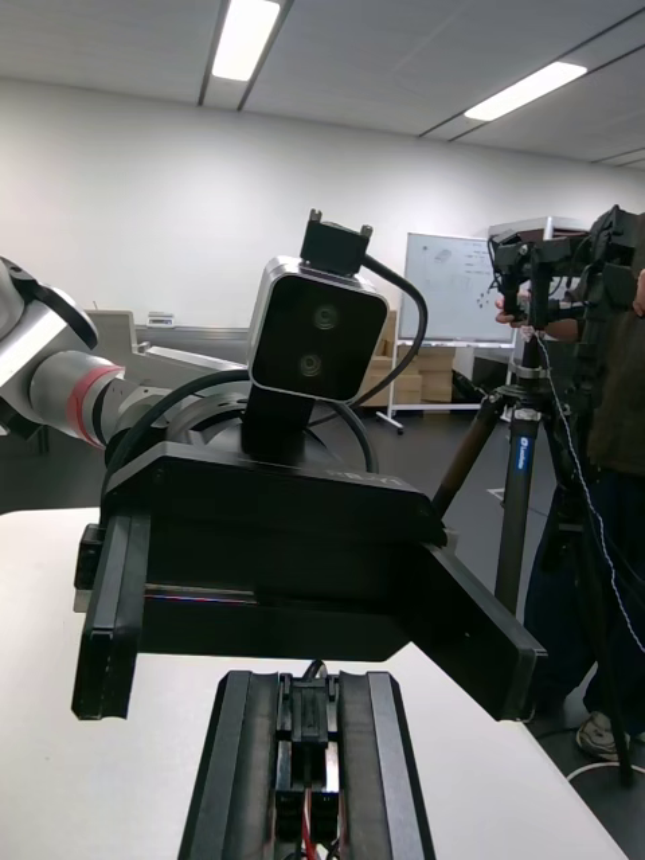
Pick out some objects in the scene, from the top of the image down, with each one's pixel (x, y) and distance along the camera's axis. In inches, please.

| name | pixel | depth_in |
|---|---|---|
| white whiteboard | [453, 274] | 184.8 |
| brown cardboard box | [436, 384] | 207.5 |
| black tripod | [532, 401] | 38.0 |

